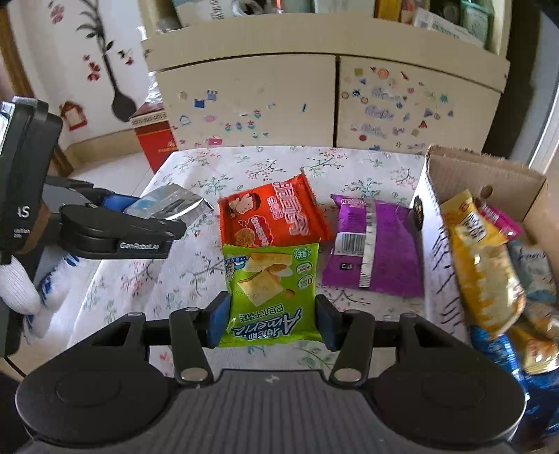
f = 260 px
lens-to-orange pack at (x=270, y=213) distance:
25 cm
yellow pack pixel:
(x=481, y=258)
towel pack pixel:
not visible
